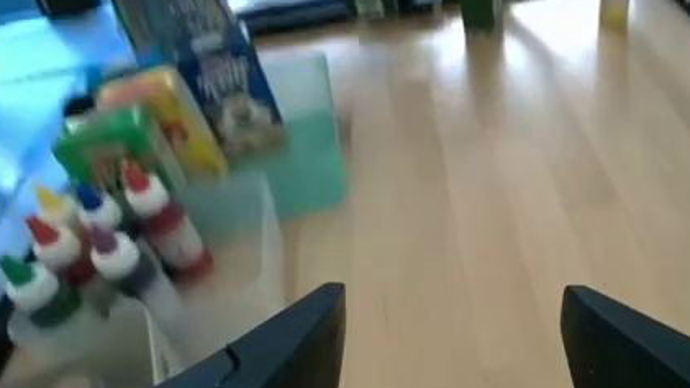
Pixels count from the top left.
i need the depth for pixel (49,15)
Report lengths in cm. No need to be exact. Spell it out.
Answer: Three hundred forty-three centimetres.
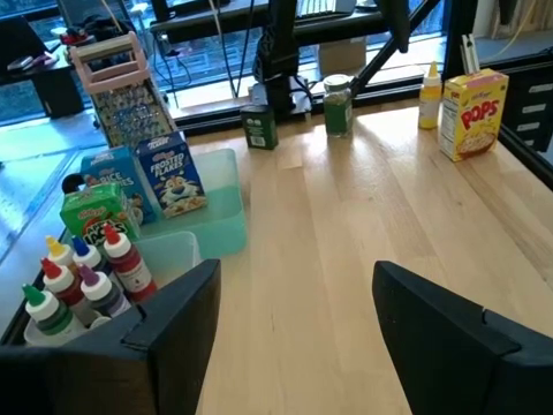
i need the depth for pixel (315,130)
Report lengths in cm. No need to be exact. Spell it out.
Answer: Seventy-five centimetres.
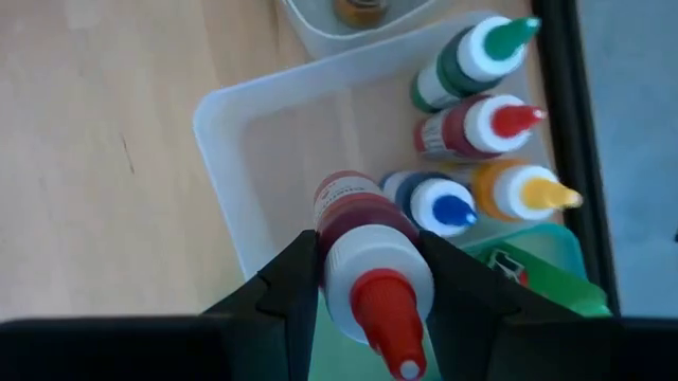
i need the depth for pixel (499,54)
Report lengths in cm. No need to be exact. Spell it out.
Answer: Sixteen centimetres.
